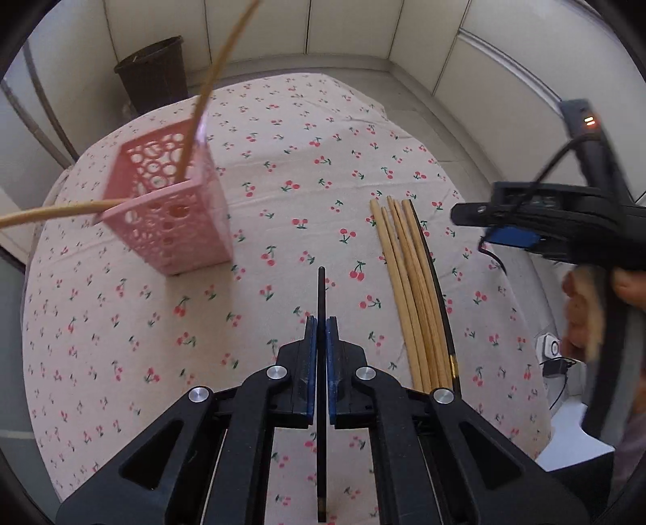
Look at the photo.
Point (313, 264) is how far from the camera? Around 20.6 cm.
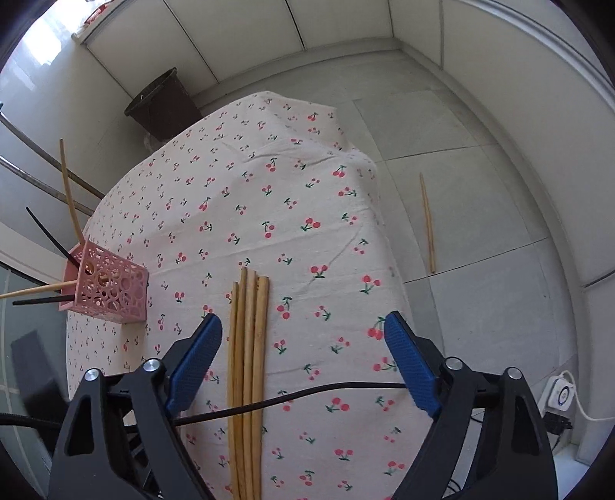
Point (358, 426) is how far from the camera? Around 14.0 cm.
